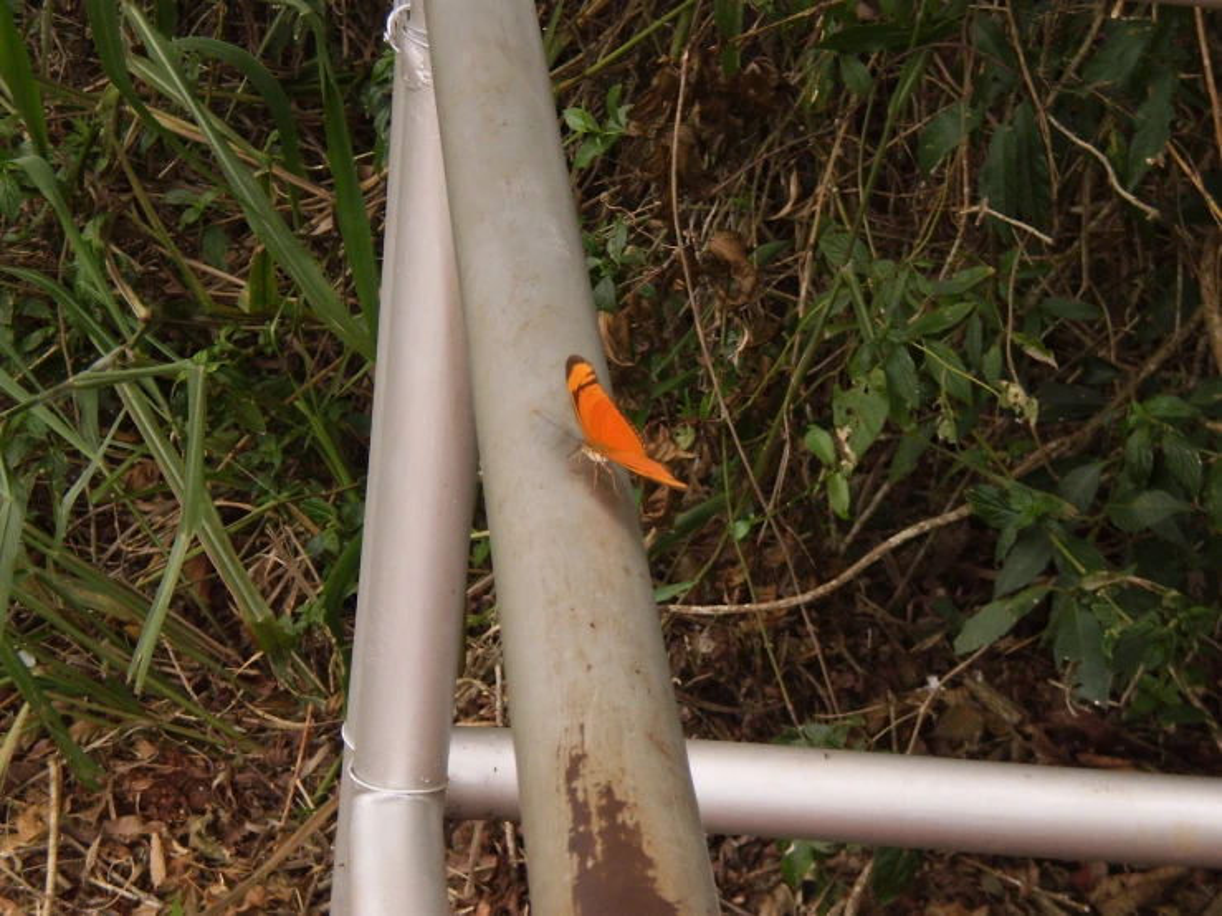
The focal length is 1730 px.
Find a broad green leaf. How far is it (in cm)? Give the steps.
Location: (888, 35)
Opposite edges: (816, 45), (959, 27)
Size in pixels = √((959 - 816)² + (45 - 27)²) = 144 px
Real size ≈ 9.5 cm
Distance = focal length × real size / size in pixels = 1730 × 9.5 / 144 = 114.1 cm
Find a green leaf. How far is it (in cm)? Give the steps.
Location: (255, 199)
Opposite edges: (100, 0), (367, 357)
Size in pixels = √((367 - 100)² + (357 - 0)²) = 446 px
Real size ≈ 29.9 cm
Distance = focal length × real size / size in pixels = 1730 × 29.9 / 446 = 116.0 cm
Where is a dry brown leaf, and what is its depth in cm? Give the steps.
Location: (736, 263)
Opposite edges: (721, 230), (748, 298)
Size in pixels = √((748 - 721)² + (298 - 230)²) = 73 px
Real size ≈ 5.0 cm
Distance = focal length × real size / size in pixels = 1730 × 5.0 / 73 = 118.5 cm
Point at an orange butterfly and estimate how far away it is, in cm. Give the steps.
Location: (609, 427)
Opposite edges: (566, 364), (675, 488)
Size in pixels = √((675 - 566)² + (488 - 364)²) = 165 px
Real size ≈ 5.9 cm
Distance = focal length × real size / size in pixels = 1730 × 5.9 / 165 = 61.9 cm
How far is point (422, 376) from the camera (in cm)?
70.9
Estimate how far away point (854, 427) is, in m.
1.128
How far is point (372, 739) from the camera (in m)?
0.697
